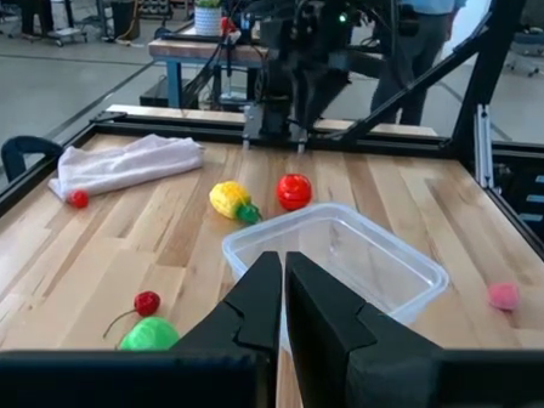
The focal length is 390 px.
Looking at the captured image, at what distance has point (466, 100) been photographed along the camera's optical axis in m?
0.728

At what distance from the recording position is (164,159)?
669 mm

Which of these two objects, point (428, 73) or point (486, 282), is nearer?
point (486, 282)

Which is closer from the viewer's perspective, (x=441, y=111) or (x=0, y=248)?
(x=0, y=248)

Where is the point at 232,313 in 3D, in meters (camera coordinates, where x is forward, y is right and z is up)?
(0.069, -0.007, -0.019)

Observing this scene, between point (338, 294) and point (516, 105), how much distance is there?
14.454 feet

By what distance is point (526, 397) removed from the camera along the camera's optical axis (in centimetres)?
3.8

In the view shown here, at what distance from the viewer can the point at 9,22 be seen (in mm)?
5612

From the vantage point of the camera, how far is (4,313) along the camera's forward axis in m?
0.384

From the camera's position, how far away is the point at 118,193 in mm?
598

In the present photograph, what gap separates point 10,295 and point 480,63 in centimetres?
77.8

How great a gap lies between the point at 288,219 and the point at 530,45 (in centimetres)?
610.7

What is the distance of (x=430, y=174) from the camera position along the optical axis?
2.378ft

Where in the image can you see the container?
(341, 267)

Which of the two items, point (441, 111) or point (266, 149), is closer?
point (266, 149)

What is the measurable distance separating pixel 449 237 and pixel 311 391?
1.750ft

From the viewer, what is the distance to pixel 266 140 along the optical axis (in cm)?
76.8

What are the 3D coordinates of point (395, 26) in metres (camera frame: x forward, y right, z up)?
(0.467, 0.145, 0.209)
